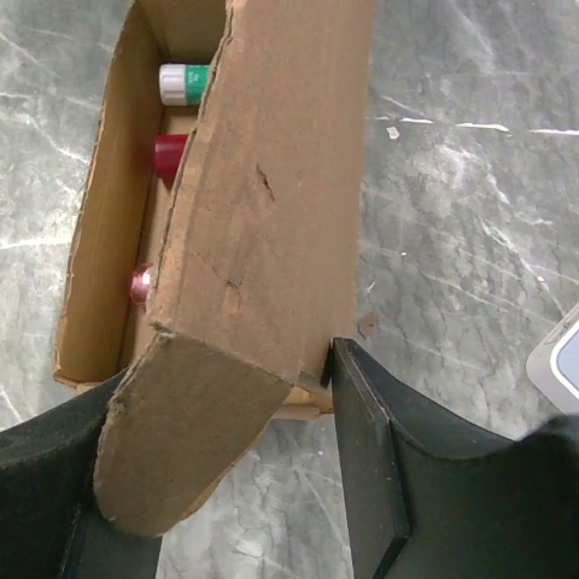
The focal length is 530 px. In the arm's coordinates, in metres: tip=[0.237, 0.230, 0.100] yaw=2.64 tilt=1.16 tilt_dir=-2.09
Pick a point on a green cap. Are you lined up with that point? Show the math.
Green cap: at (183, 82)
Going straight down, the gripper lands at: (259, 352)
Gap right in the picture ≈ -0.038 m
Gap up in the picture ≈ 0.142 m
Picture right, in the arm's axes = (cos(yaw), sin(yaw)) = (cos(2.64), sin(2.64)) = (-0.877, 0.481)
Picture up, in the arm's axes = (-sin(yaw), cos(yaw)) = (-0.481, -0.877)
Move = gap right × picture right + gap up × picture up = -0.038 × (-0.877, 0.481) + 0.142 × (-0.481, -0.877) = (-0.035, -0.143) m
Target = tip + move = (0.237, 0.230) + (-0.035, -0.143) = (0.202, 0.087) m
Length of the move = √((-0.035)² + (-0.143)²) = 0.147 m
Lined up (within 0.02 m)? 0.147 ≥ 0.02, so no
